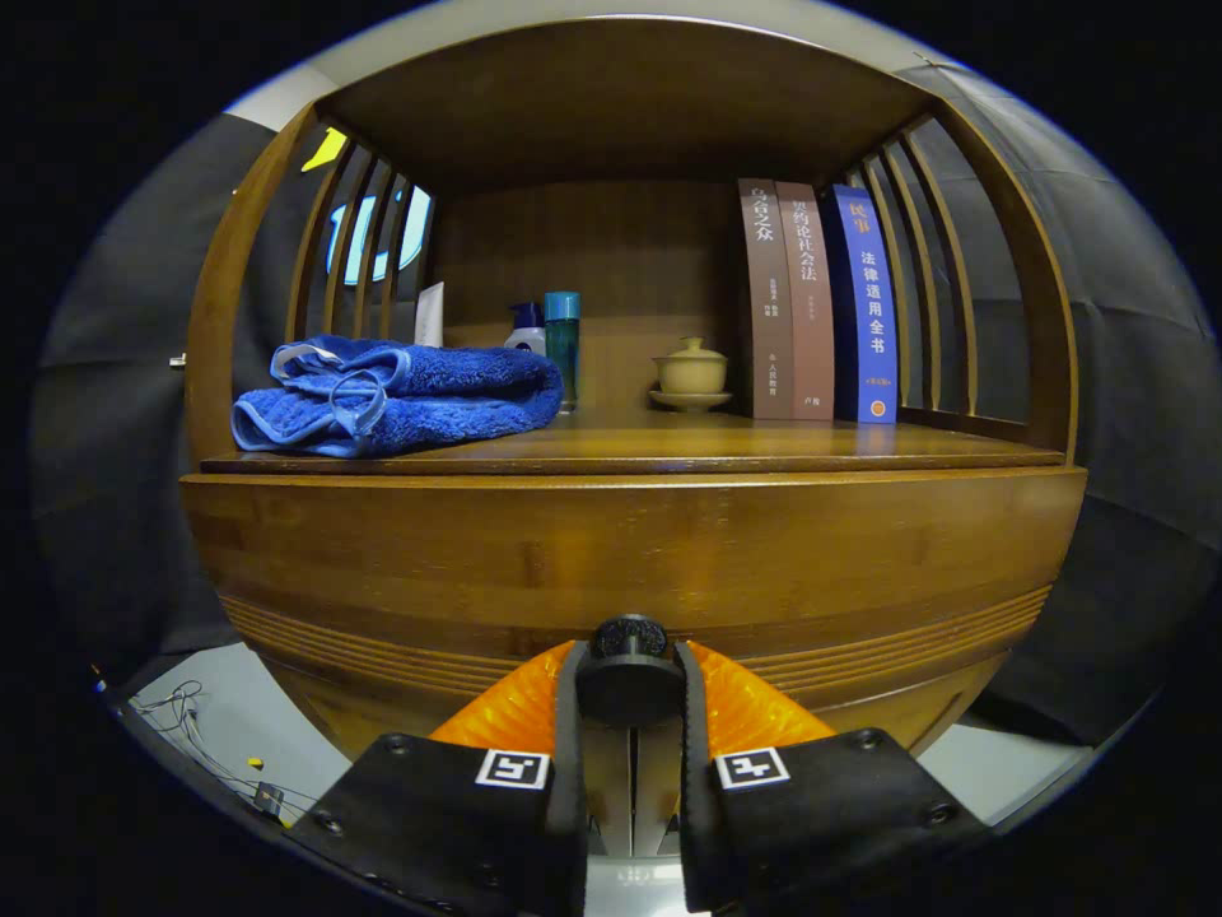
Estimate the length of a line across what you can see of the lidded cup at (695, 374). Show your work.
True size: about 6.8 cm
Edge pixels: (657, 376), (726, 373)
Size in the image = sqrt((726 - 657)^2 + (376 - 373)^2) = 69 px
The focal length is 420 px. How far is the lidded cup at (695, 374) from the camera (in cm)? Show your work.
Distance from the camera = focal length * true size / size in the image = 420 * 6.8 / 69 = 41.4 cm
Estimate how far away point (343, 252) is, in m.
0.254
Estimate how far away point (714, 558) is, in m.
0.152
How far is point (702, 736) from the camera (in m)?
0.080
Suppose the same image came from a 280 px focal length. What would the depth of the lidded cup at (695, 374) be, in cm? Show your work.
Distance from the camera = focal length * true size / size in the image = 280 * 6.8 / 69 = 27.6 cm
